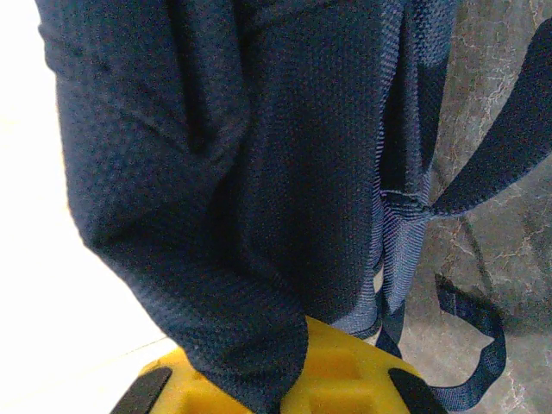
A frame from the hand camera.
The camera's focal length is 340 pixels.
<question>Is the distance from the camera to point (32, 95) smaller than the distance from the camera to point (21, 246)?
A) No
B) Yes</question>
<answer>B)</answer>
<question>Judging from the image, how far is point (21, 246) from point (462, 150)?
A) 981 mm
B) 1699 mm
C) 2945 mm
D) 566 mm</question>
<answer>D)</answer>
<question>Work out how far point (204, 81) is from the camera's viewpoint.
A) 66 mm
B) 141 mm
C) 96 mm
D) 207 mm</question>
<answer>A)</answer>
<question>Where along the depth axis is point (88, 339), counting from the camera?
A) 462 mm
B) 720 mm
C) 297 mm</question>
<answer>B)</answer>
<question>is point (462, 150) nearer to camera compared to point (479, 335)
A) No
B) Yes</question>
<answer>B)</answer>
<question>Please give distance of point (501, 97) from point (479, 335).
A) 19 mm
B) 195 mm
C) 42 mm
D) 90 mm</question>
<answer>B)</answer>
